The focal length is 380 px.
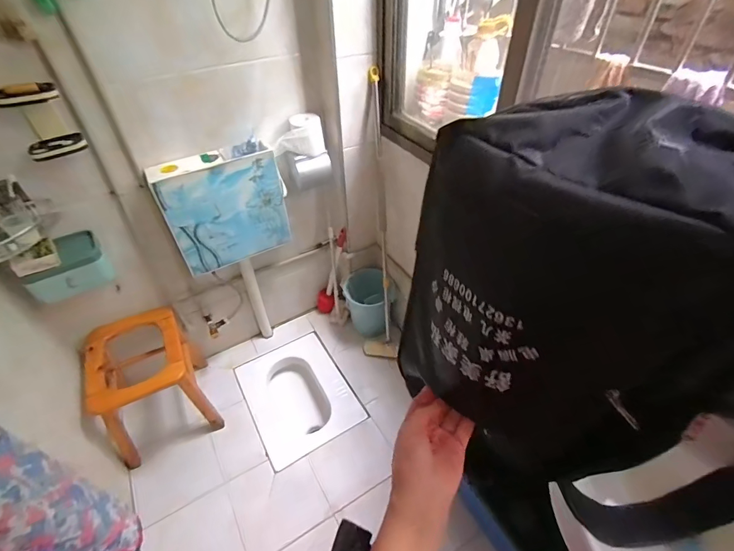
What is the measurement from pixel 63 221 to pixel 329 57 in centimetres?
88.3

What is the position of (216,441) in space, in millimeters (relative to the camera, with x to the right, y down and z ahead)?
(-575, 633, 1434)

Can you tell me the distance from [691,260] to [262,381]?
5.222ft

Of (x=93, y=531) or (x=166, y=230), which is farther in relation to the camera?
(x=166, y=230)

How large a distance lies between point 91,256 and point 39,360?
0.310 meters

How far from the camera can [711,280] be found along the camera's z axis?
0.246 metres

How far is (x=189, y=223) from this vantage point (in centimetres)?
119.0

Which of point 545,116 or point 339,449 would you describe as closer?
point 545,116

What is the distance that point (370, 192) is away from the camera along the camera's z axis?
141.8 cm

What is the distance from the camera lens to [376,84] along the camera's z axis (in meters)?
1.194

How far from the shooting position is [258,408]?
1.551m

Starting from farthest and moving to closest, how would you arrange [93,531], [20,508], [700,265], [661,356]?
[93,531], [20,508], [661,356], [700,265]

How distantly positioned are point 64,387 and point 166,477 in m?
0.498

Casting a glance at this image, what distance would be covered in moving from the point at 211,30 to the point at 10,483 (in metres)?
1.015

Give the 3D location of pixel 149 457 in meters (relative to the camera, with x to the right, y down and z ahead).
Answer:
(-0.798, 0.666, 1.379)

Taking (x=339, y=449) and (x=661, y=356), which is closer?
(x=661, y=356)

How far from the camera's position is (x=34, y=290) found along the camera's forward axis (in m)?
1.008

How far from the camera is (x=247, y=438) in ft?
4.755

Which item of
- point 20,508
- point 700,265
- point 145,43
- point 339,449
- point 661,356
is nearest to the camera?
point 700,265

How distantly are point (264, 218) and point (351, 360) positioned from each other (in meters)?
0.717

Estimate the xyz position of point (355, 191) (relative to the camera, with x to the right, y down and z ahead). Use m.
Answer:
(-0.044, -0.318, 1.421)

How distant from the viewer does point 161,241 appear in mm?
1229

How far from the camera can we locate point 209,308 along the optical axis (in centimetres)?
148.5
